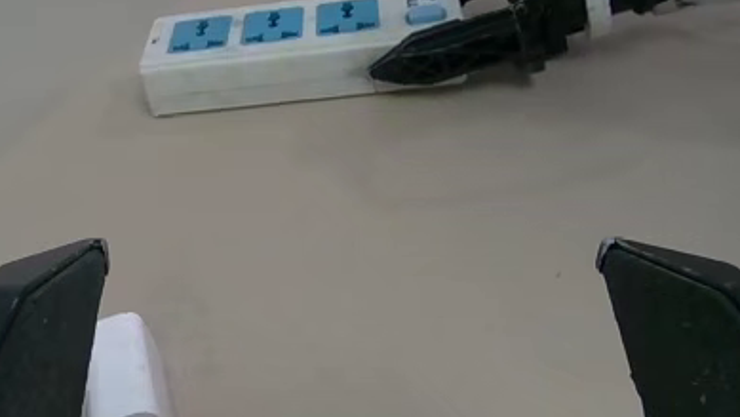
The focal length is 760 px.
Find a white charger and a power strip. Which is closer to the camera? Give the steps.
White charger: pixel (130, 400), depth ≈ 24.3 cm
Power strip: pixel (280, 54), depth ≈ 38.5 cm
Comparison: 24.3 < 38.5
Closer to the camera: white charger
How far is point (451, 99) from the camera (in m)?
0.382
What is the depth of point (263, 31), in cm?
39.6
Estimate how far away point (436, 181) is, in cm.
34.3
